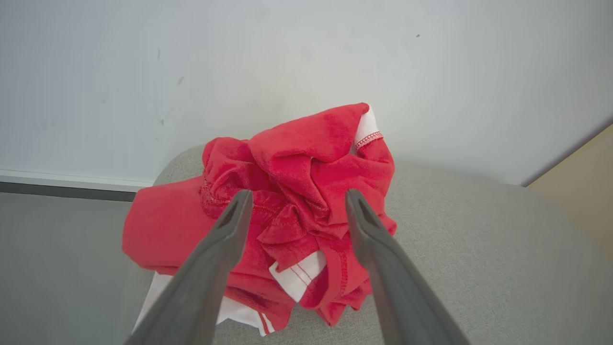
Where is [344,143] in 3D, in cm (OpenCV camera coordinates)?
(2.1, -2.8, 13.2)

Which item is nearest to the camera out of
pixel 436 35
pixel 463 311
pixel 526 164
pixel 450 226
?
pixel 463 311

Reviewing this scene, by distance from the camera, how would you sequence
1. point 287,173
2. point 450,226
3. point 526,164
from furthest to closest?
point 526,164
point 450,226
point 287,173

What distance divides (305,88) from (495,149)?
520mm

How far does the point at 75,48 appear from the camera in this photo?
310 mm

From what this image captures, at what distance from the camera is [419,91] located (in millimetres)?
433

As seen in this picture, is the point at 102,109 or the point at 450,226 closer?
the point at 450,226

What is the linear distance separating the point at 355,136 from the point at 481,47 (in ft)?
1.381

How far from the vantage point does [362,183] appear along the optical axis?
135 mm

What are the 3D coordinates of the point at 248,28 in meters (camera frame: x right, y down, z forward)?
(-0.084, -0.236, 0.326)

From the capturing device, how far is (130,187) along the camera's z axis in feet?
1.694

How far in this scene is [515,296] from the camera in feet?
0.875

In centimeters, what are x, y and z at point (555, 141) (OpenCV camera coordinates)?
(66.1, -13.6, 57.9)

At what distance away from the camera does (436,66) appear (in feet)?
1.309

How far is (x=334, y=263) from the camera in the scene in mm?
130

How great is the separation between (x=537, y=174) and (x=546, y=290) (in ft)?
1.889

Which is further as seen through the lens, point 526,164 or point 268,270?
point 526,164

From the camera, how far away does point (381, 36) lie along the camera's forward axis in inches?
13.97

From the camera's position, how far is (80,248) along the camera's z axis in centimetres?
43.4

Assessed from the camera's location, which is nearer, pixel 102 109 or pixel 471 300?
pixel 471 300

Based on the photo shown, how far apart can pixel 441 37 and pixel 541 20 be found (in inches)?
6.87

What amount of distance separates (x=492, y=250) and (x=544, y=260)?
0.122m

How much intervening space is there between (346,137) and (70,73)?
1.524ft
